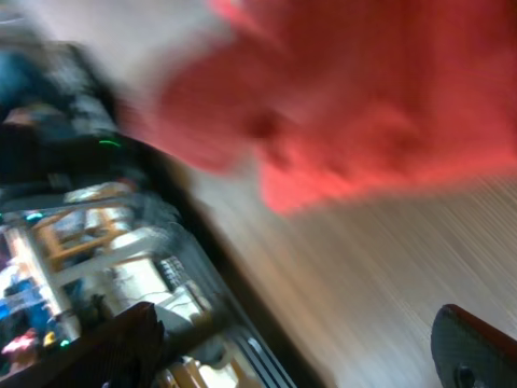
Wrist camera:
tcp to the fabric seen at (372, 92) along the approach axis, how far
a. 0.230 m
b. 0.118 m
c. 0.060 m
b
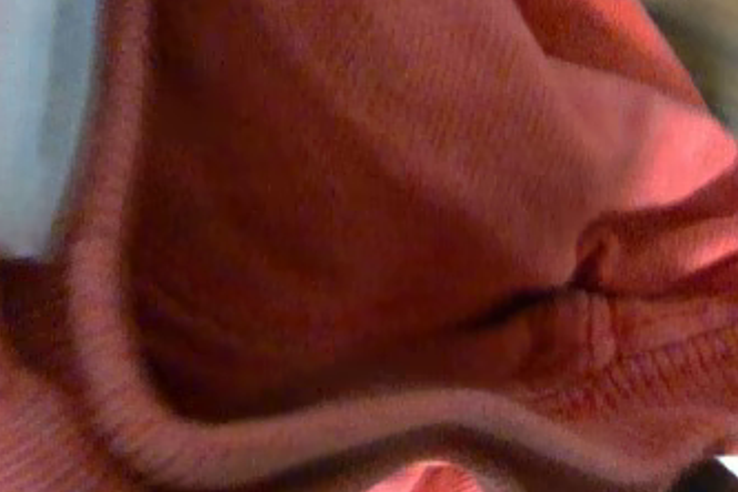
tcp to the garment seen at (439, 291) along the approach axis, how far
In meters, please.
0.010 m
